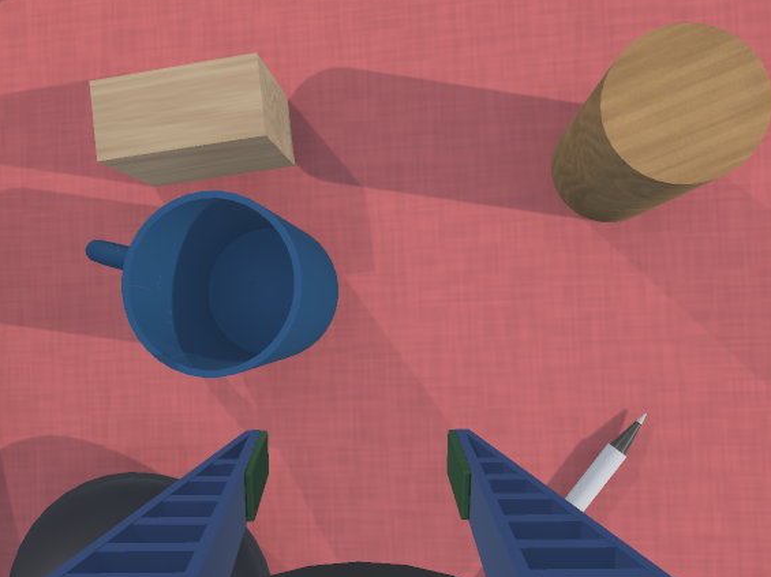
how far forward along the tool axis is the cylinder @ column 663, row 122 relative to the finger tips around 7 cm
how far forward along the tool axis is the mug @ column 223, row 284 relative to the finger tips around 17 cm
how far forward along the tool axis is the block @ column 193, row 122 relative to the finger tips around 13 cm
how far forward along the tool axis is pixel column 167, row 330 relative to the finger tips around 10 cm
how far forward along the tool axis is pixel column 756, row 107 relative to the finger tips around 7 cm
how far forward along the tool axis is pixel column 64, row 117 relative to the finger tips around 21 cm
